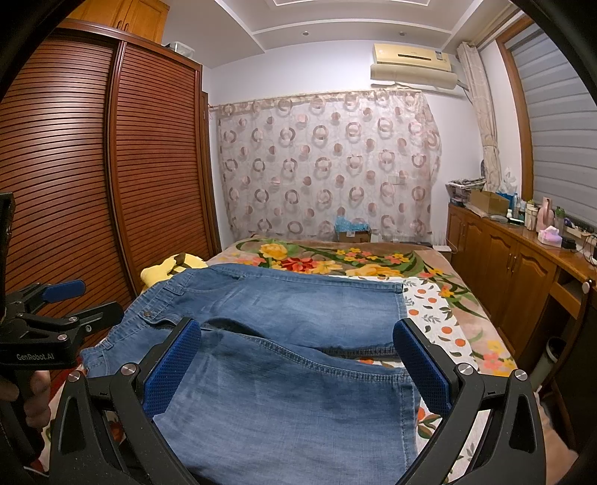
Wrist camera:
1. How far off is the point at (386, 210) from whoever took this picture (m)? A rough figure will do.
2.03 m
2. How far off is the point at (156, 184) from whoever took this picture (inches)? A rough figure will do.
41 in
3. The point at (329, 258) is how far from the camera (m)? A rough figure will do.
1.31 m
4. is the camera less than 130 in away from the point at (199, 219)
Yes
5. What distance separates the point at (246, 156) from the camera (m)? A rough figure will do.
2.22 m
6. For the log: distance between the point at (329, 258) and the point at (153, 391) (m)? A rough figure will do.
1.27 m
